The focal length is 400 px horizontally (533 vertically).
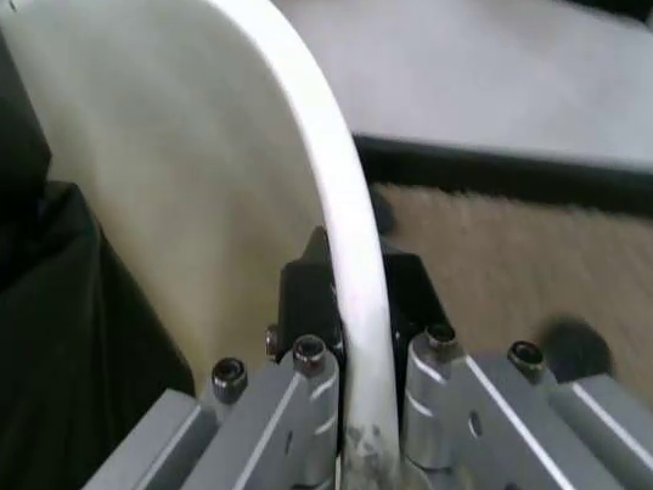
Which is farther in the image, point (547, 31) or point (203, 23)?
point (547, 31)

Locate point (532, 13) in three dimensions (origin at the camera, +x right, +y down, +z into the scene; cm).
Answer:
(14.4, -12.2, 28.6)

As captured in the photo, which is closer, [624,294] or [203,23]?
[203,23]

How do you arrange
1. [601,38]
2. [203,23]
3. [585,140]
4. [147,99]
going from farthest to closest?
[585,140], [601,38], [147,99], [203,23]

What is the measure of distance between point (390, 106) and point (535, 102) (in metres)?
0.121

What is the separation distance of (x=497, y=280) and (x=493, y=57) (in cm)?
16.2

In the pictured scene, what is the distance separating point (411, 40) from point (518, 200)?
0.601 feet

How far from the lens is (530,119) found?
0.355 m

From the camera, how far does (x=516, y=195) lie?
0.416 meters

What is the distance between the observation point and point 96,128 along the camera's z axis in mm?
184

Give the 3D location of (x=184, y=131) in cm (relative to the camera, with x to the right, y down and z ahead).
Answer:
(-6.7, -3.9, 17.9)

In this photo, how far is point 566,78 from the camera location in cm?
31.8

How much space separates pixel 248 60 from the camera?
0.439ft

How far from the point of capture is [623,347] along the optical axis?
0.362 metres

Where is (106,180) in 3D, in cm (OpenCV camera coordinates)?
(-11.5, -2.5, 19.7)

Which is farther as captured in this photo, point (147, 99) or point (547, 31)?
point (547, 31)

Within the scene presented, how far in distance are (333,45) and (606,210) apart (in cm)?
29.0

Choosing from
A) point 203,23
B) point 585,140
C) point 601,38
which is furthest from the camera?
point 585,140

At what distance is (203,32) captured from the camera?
14.2 centimetres

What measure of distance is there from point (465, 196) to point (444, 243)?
1.89 inches

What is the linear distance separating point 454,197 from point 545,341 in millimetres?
137

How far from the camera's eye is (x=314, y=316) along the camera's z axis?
0.099m

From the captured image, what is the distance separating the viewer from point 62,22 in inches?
6.21
